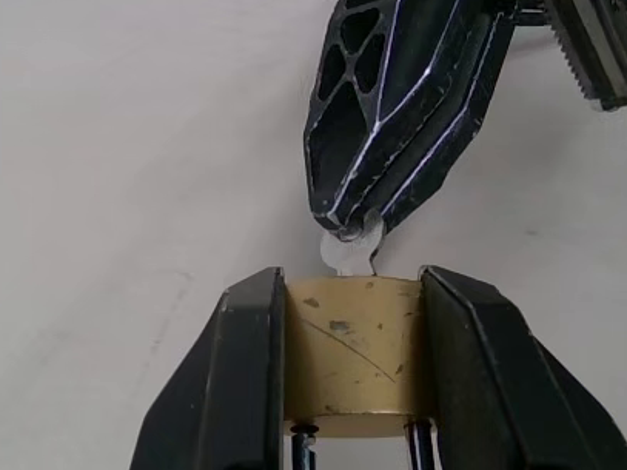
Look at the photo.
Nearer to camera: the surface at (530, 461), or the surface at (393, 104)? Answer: The surface at (530, 461).
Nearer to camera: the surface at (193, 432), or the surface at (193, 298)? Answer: The surface at (193, 432).
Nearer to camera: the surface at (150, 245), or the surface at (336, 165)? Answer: The surface at (336, 165).
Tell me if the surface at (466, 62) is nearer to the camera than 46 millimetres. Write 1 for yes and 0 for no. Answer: 0
